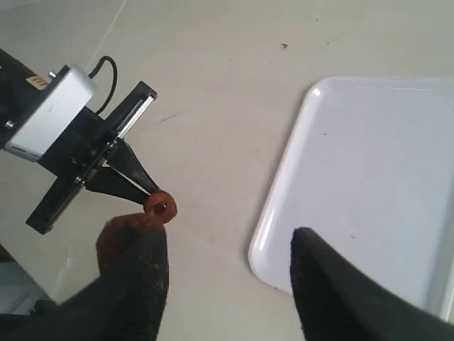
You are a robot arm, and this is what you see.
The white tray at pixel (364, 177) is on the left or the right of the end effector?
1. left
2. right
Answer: 2.
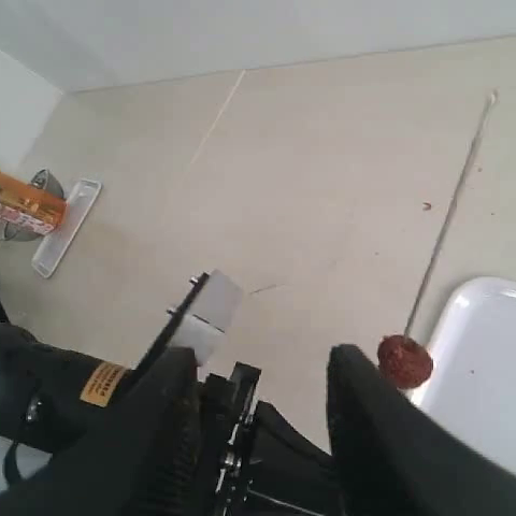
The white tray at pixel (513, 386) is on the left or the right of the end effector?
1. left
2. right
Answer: 2.
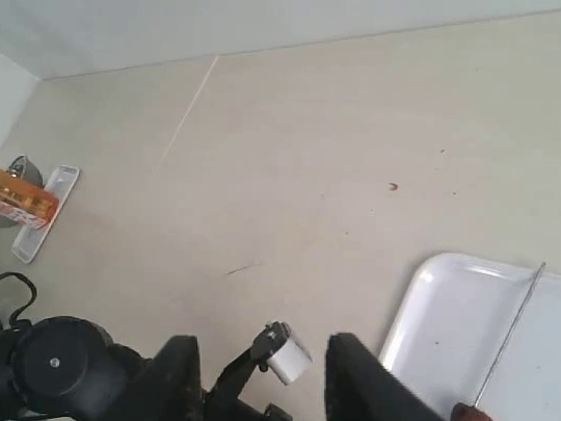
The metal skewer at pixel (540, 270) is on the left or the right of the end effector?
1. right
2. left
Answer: 1.
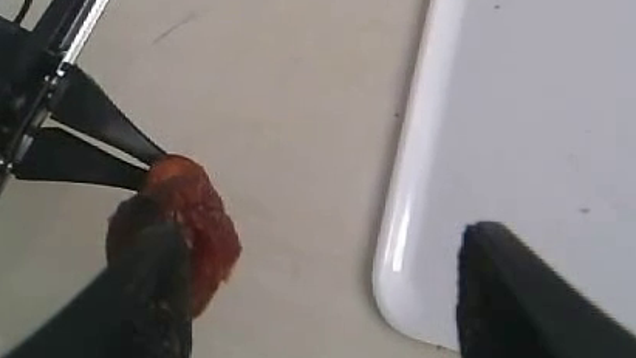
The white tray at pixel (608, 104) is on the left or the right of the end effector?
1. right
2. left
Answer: 1.
